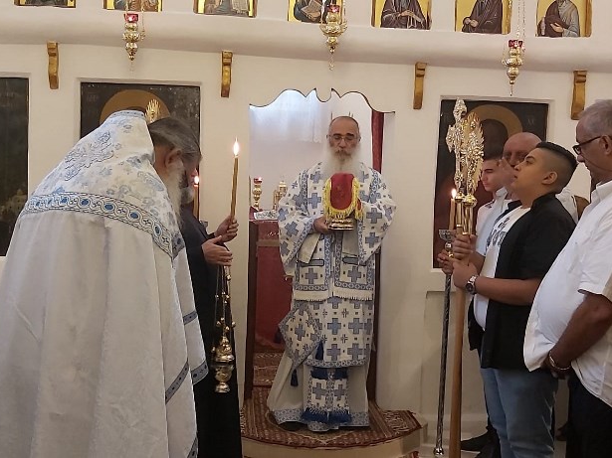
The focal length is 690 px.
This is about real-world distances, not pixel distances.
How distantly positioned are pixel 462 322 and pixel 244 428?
1566 millimetres

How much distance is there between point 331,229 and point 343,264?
237 millimetres

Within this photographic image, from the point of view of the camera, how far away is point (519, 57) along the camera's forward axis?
4.53 m

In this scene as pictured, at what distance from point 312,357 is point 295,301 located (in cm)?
37

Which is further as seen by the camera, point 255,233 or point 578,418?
point 255,233

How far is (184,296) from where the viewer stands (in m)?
2.26

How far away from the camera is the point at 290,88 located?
4706mm

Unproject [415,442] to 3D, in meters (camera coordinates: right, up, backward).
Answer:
(0.71, -1.39, -4.48)

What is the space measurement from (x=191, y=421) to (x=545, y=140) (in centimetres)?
362

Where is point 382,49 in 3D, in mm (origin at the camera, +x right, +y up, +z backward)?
(512, 1204, -4618)

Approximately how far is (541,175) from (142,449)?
6.58ft

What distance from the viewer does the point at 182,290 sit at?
2.26 meters

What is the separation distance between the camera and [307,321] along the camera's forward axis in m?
4.39

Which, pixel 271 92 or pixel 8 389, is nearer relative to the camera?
pixel 8 389

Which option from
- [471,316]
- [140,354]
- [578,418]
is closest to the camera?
[140,354]

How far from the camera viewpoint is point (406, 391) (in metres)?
4.84

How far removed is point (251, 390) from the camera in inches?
197

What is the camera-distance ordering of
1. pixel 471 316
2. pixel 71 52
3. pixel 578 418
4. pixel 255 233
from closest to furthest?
1. pixel 578 418
2. pixel 471 316
3. pixel 71 52
4. pixel 255 233

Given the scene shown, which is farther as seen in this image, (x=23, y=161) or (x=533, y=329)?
(x=23, y=161)

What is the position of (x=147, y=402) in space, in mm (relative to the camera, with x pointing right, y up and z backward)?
(-446, -490, -1935)

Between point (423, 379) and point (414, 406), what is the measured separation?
20 centimetres

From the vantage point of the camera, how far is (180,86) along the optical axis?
461cm

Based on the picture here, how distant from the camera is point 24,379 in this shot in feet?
6.61
